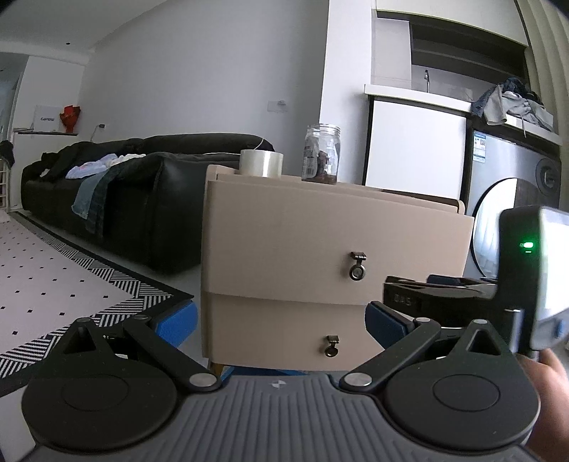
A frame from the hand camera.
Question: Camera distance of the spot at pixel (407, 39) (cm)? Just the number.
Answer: 120

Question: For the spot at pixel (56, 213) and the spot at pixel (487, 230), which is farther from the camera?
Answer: spot at pixel (56, 213)

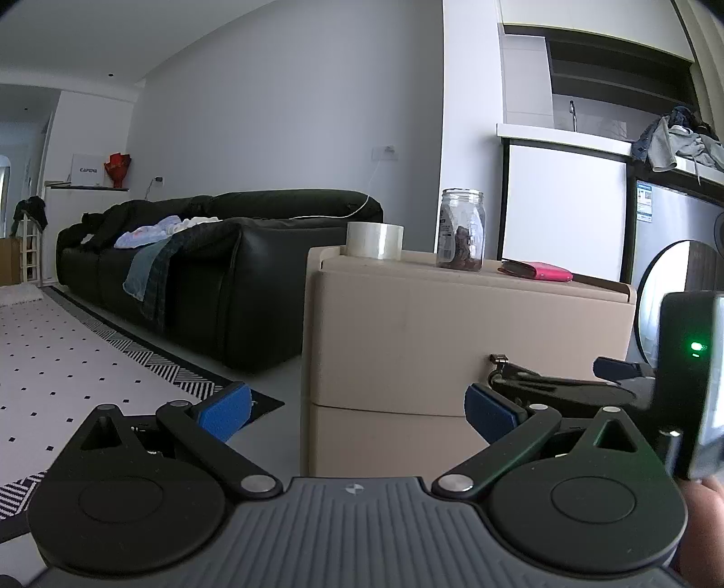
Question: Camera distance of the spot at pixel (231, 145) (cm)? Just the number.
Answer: 237

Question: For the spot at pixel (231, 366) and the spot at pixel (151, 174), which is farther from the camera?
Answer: spot at pixel (151, 174)

